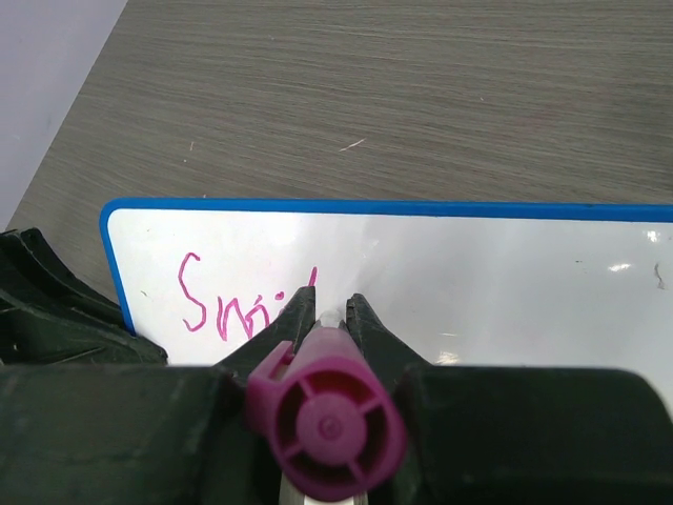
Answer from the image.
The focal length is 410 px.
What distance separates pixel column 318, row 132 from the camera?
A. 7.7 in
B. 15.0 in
B
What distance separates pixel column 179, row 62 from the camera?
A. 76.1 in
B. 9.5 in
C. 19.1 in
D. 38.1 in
C
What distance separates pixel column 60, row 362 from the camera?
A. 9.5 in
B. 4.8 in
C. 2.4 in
A
